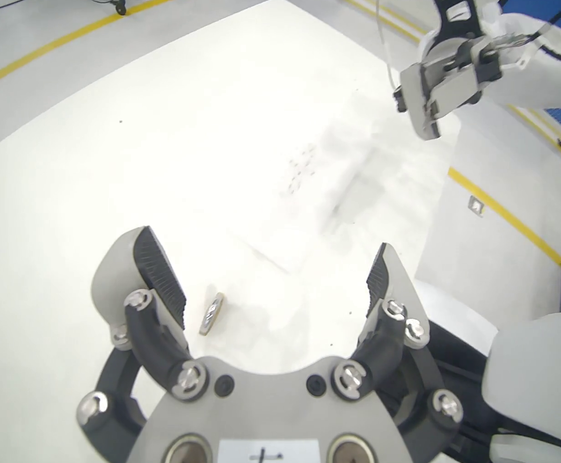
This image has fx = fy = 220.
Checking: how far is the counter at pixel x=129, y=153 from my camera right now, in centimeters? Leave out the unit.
29.7
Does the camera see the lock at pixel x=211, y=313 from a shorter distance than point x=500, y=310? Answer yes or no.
Yes.
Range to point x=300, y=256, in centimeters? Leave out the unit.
30.6
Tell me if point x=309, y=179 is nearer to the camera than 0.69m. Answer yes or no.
Yes.
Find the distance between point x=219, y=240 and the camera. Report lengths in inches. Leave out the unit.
11.2
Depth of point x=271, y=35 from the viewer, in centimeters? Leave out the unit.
47.9
